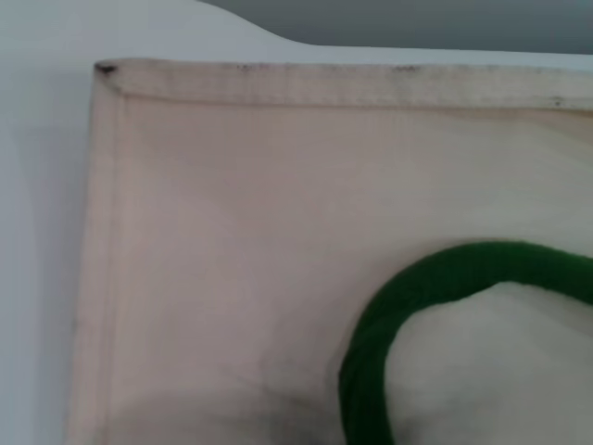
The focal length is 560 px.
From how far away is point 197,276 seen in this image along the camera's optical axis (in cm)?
23.5

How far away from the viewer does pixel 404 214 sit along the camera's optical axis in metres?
0.249

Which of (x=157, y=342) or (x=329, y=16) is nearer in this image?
(x=157, y=342)

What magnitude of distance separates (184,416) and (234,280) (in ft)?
0.186

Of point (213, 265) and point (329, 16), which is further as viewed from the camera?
point (329, 16)

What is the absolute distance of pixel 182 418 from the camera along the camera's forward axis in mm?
223

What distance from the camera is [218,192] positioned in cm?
24.3

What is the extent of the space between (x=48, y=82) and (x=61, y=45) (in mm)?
19

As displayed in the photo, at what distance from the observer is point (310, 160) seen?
250 millimetres

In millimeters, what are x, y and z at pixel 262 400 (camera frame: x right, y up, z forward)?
(-11, -71, 228)

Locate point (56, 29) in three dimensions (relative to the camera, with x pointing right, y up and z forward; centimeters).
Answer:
(-10.3, 8.6, 25.1)

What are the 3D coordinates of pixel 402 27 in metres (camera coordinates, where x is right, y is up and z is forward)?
(0.064, 0.113, 0.324)

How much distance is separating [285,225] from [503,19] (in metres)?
0.191

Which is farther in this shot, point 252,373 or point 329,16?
point 329,16

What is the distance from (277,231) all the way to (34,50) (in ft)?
0.428

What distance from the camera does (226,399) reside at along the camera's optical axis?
0.743 feet

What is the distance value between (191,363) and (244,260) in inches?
1.83

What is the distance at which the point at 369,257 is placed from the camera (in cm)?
24.4

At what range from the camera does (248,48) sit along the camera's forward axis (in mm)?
266

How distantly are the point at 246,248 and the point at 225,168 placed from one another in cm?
3.7

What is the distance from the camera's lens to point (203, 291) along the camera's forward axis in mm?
233
